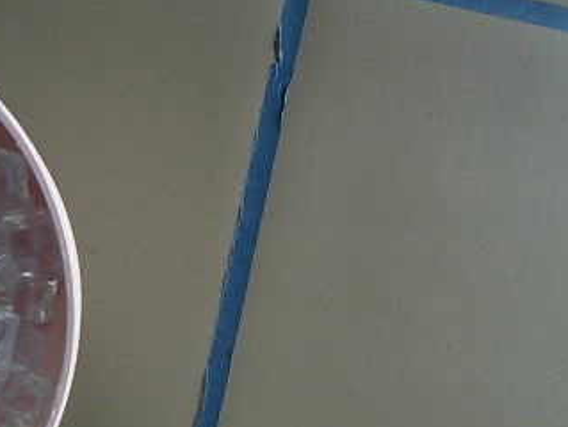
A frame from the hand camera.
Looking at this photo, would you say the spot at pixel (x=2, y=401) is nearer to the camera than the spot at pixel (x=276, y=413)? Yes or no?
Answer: Yes.
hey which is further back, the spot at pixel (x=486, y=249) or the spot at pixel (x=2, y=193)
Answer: I'd go with the spot at pixel (x=486, y=249).
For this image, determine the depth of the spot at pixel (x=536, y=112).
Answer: That's 0.355 meters.
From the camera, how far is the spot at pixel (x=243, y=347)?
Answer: Depth: 0.356 meters.
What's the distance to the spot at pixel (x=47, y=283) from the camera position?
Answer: Depth: 0.304 meters.
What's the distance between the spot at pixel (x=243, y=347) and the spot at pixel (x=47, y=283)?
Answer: I'd say 0.093 meters.
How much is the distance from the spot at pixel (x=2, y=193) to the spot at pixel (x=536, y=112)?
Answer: roughly 0.221 meters
